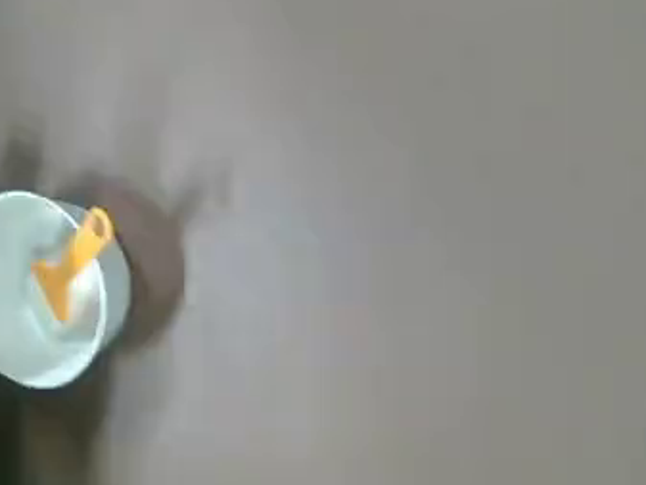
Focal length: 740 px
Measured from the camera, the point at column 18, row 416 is 49.8 cm away.
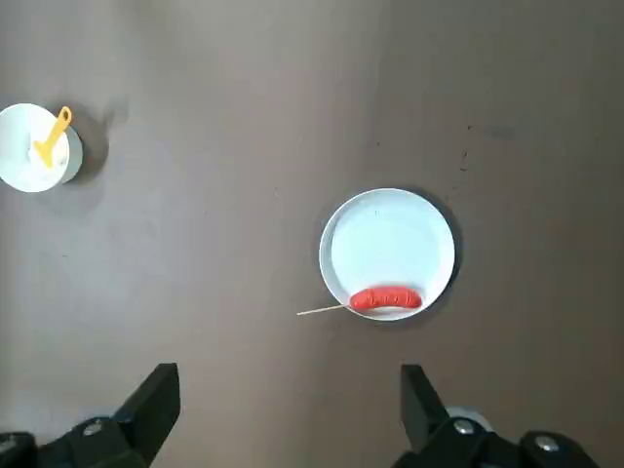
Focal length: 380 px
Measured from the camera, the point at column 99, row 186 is 55.7 cm away.
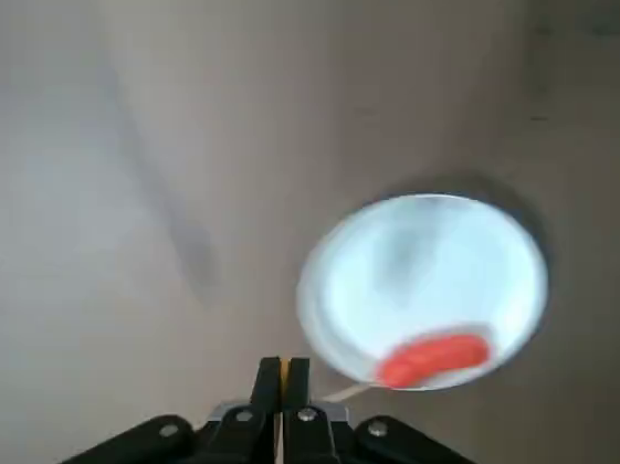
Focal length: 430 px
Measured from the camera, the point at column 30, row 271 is 36.0 cm away.
